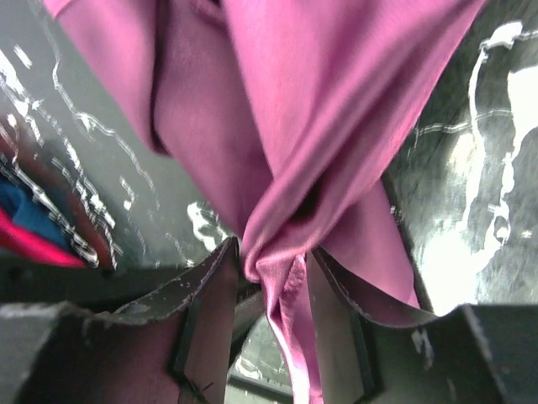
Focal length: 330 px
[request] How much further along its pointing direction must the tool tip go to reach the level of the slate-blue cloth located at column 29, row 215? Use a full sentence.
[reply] For the fingertips to be even with the slate-blue cloth located at column 29, row 215, the arm must advance 81 mm.
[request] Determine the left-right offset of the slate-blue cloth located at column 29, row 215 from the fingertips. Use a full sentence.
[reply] The lateral offset of the slate-blue cloth located at column 29, row 215 from the gripper fingertips is 192 mm left.
